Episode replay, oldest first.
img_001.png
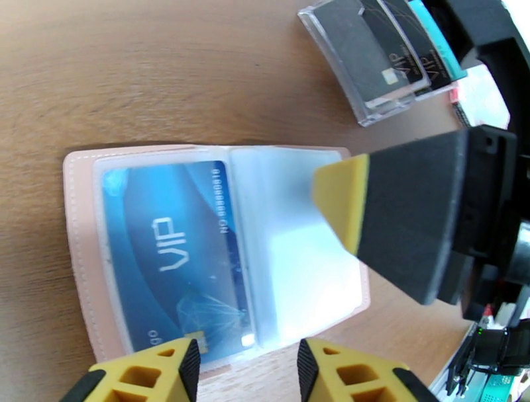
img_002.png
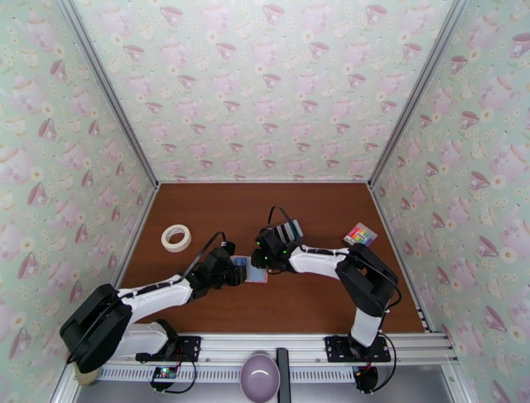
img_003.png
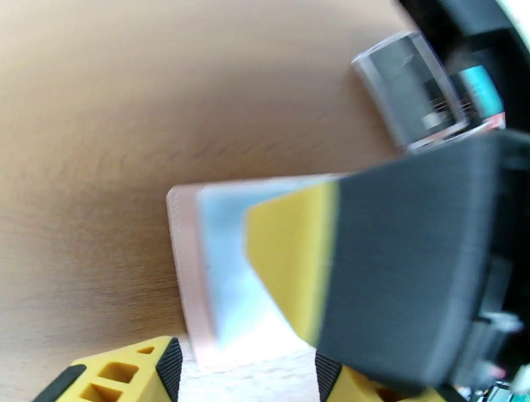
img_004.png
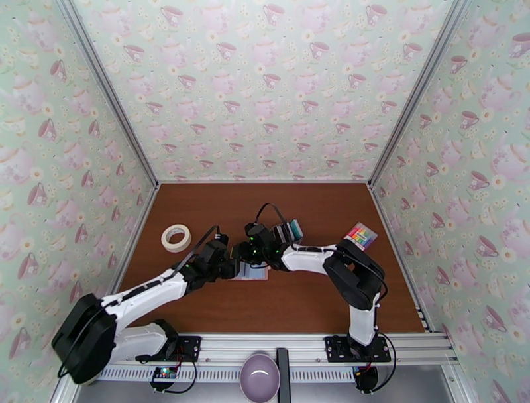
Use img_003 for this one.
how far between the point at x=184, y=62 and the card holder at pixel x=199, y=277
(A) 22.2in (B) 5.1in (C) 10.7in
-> B
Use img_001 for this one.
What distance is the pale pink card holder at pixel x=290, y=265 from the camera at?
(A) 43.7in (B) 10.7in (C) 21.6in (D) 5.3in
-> D
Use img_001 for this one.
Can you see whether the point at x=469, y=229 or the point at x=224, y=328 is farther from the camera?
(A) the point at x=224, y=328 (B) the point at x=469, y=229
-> A
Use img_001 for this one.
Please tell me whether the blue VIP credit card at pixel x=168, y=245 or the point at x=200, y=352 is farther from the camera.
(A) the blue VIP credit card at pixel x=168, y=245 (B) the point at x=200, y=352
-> A
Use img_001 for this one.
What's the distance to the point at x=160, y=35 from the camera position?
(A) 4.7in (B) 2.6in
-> A
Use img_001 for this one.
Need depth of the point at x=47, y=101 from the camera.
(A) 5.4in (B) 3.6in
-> B
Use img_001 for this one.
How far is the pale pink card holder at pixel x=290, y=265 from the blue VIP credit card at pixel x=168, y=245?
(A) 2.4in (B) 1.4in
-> A
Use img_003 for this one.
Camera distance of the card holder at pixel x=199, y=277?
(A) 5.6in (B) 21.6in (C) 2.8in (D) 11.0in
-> A
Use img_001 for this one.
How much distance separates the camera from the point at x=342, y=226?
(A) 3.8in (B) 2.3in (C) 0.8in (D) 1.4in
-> A
